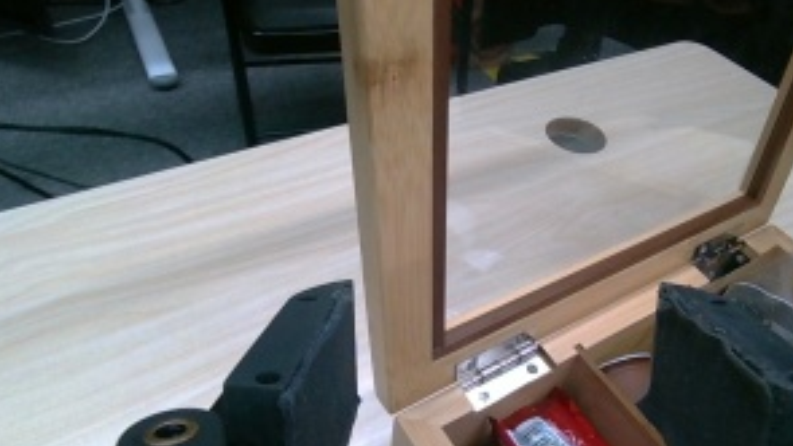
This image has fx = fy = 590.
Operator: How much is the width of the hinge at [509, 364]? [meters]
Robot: 0.018 m
